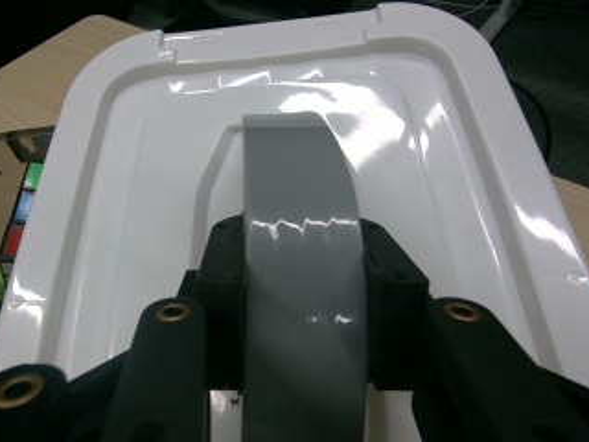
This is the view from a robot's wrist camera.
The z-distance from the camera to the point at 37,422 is 5 cm.
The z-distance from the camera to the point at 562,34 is 174 cm.
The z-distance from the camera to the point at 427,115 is 15 cm.
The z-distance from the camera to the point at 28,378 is 6 cm.
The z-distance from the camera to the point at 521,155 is 12 cm.
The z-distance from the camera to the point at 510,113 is 13 cm.
